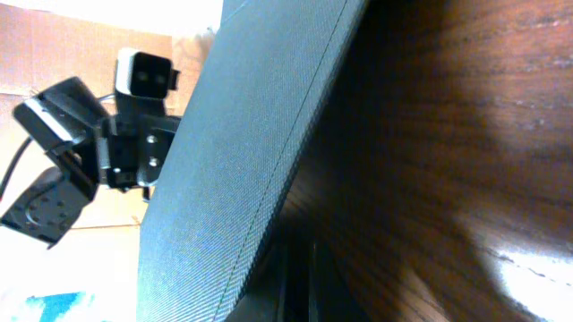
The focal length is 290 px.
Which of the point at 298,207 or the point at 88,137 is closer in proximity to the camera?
the point at 298,207

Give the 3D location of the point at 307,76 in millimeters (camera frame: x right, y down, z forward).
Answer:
(7, -24, 85)

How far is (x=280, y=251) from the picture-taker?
84 millimetres

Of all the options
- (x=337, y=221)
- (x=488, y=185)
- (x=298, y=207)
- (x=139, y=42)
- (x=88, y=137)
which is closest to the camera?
(x=488, y=185)

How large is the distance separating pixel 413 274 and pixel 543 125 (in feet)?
0.167

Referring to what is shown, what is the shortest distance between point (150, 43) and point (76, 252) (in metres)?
0.677

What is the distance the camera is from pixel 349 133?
4.19 inches

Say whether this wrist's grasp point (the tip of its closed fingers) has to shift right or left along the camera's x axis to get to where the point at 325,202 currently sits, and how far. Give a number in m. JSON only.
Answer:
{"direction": "right", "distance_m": 0.018}

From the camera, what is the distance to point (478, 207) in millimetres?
65

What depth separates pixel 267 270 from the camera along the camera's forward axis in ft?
0.239

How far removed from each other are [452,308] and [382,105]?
0.058 metres

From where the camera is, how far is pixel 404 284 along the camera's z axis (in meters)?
0.087

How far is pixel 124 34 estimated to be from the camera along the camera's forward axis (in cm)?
82.3

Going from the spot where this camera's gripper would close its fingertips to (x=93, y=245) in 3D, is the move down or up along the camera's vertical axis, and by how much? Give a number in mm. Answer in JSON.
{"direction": "down", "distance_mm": 235}

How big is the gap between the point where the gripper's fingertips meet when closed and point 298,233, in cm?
5.6

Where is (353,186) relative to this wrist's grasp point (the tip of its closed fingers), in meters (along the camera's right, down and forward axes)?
(0.026, -0.025, 0.012)

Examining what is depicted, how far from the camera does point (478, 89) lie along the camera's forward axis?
63mm

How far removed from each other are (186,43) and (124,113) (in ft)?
0.963

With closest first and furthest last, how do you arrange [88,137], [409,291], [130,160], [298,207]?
[409,291], [298,207], [130,160], [88,137]

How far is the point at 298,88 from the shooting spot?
0.086 m

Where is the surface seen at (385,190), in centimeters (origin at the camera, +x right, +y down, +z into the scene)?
(3.2, 1.0, 9.1)

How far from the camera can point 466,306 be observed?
69 millimetres

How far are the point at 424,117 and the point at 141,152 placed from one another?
9.80 inches

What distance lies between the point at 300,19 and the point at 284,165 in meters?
0.058

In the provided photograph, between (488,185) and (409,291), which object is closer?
(488,185)

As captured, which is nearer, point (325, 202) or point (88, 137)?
point (325, 202)

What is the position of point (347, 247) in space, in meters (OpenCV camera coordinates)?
(0.025, 0.034, 0.112)
